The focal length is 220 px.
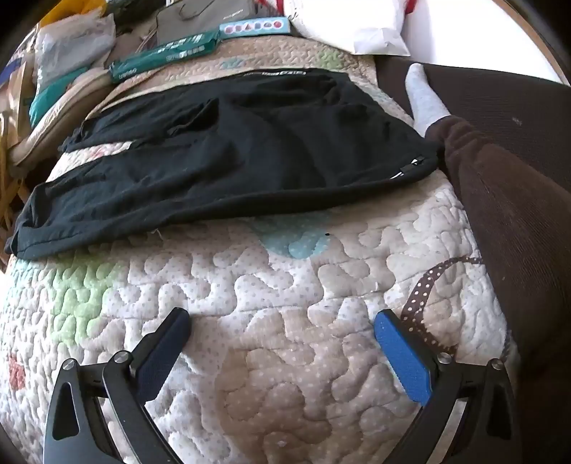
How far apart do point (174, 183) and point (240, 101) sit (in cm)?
15.2

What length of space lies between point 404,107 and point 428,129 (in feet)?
0.533

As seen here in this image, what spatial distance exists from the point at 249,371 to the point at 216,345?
0.021m

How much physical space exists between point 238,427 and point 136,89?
2.244 feet

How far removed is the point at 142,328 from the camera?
96 millimetres

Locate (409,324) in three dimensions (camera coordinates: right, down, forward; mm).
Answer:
(69, 50, 100)

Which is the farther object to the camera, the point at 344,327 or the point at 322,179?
the point at 322,179

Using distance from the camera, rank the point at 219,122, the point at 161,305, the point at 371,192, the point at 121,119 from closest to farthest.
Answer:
the point at 161,305 → the point at 371,192 → the point at 219,122 → the point at 121,119

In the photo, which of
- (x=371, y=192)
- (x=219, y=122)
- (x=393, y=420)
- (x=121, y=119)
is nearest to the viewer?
(x=393, y=420)

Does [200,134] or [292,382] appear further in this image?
[200,134]

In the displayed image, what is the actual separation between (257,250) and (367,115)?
8.10 inches

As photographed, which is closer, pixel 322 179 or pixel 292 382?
pixel 292 382

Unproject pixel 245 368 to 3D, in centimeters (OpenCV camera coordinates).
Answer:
(-1.8, 6.2, 8.6)

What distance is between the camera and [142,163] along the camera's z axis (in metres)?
0.186

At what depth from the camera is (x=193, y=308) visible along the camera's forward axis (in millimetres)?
108

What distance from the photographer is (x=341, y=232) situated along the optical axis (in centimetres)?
14.4

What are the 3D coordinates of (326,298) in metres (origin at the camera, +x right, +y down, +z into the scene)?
(0.022, 0.035, 0.113)

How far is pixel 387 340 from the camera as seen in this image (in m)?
0.086

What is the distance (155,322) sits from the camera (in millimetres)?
100

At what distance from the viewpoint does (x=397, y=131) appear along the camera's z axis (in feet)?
0.679

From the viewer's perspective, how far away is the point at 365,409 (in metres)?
0.073

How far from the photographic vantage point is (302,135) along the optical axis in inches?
7.98

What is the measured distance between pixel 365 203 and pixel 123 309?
18.2cm
